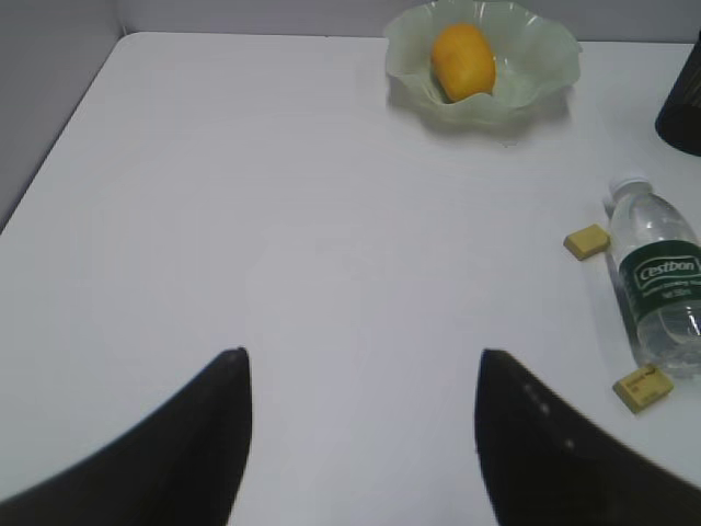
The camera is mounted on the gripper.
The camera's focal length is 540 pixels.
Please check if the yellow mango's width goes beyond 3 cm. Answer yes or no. yes
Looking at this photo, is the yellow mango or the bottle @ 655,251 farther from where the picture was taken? the yellow mango
